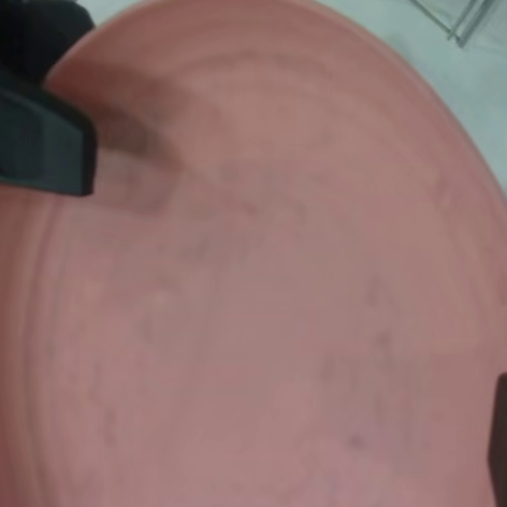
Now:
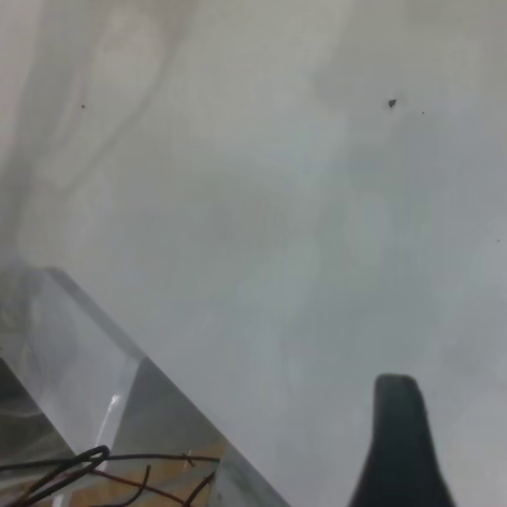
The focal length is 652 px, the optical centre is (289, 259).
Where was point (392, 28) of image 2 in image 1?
out of view
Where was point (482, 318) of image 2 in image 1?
out of view
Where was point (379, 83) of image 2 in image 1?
out of view
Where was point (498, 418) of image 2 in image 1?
out of view
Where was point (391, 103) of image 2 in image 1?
out of view
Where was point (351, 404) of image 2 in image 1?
out of view
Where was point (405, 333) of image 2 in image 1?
out of view
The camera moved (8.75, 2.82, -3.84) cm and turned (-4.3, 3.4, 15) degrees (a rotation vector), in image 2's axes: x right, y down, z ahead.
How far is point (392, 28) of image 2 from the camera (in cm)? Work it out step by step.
Match in image 1: out of view, so can't triangulate
Depth by eye ≈ 33.3 cm
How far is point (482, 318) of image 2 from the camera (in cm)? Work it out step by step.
Match in image 1: out of view, so can't triangulate
Depth by eye ≈ 30.9 cm
